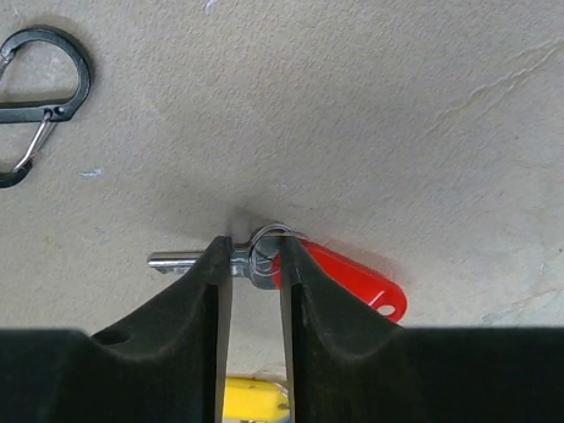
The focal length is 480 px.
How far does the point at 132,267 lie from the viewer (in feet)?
0.518

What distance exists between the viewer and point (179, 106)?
5.03 inches

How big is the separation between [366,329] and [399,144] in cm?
7.6

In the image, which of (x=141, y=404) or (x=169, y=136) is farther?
(x=169, y=136)

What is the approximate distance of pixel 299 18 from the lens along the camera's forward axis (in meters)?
0.118

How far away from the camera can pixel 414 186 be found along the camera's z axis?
14.9cm

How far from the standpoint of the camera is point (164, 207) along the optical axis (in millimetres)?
146

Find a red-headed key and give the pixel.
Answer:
(349, 278)

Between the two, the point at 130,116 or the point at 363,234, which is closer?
the point at 130,116

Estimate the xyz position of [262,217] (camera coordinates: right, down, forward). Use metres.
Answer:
(-0.006, 0.002, 0.151)

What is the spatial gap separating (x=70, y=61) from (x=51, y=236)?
0.058m

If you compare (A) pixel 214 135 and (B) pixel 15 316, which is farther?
(B) pixel 15 316

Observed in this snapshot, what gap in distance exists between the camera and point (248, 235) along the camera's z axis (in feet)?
0.508

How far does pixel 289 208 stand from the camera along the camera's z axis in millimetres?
150

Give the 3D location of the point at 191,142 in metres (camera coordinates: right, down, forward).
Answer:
(-0.026, -0.019, 0.134)

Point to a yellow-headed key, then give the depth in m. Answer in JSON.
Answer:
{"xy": [253, 396], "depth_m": 0.194}

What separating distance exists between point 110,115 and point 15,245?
5.7 centimetres

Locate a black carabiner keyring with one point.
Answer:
(20, 122)

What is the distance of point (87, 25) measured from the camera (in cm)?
11.3

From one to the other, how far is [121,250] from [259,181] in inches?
2.01
